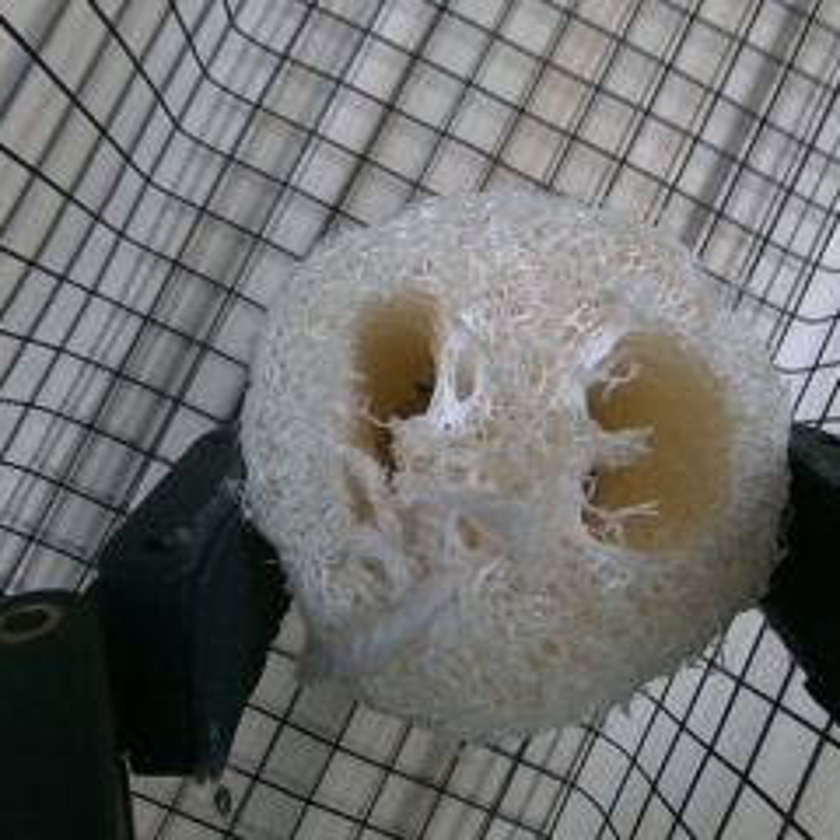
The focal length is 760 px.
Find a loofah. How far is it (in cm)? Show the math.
Pixel: (516, 411)
Edges: (437, 202), (600, 712)
Span in pixels = √((600 - 437)² + (712 - 202)²) = 535 px
Actual span ≈ 5.7 cm
Depth = focal length × actual span / span in pixels = 760 × 5.7 / 535 = 8.1 cm
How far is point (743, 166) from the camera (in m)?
0.18
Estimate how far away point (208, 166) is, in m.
0.17
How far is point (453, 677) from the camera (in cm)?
7.4
